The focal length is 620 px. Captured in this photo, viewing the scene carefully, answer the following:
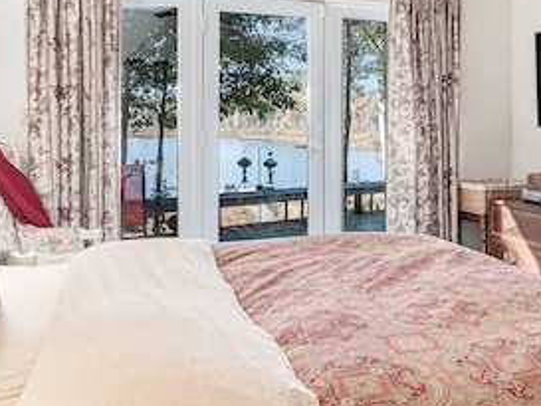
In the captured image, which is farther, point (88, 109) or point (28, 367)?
point (88, 109)

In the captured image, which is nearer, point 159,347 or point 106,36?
point 159,347

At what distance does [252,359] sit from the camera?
43.1 inches

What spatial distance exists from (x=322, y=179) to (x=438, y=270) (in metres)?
2.42

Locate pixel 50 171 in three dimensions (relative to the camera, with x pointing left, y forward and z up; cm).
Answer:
(119, 351, 19)

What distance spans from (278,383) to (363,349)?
0.27 m

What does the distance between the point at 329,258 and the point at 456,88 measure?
8.68 feet

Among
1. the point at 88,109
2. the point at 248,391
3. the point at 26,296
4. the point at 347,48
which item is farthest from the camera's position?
the point at 347,48

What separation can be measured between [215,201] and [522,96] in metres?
2.40

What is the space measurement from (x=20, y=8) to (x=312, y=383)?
10.5 feet

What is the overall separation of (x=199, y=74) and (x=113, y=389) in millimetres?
3144

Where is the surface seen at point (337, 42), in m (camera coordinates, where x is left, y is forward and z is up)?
(-0.47, 4.17, 1.12)

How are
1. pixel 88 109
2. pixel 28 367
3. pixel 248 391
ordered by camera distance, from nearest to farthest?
pixel 248 391, pixel 28 367, pixel 88 109

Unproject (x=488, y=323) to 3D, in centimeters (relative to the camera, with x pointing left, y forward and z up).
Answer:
(-50, 139, -27)

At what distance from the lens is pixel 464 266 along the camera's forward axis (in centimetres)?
191

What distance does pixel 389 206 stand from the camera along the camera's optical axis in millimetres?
4298

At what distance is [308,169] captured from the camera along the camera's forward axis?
4.25 metres

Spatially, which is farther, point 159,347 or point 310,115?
point 310,115

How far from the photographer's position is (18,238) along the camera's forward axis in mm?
3221

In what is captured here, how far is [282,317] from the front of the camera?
148 centimetres

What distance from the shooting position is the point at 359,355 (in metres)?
1.20

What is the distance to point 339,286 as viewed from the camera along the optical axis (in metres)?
1.74

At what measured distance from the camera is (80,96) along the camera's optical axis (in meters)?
3.56
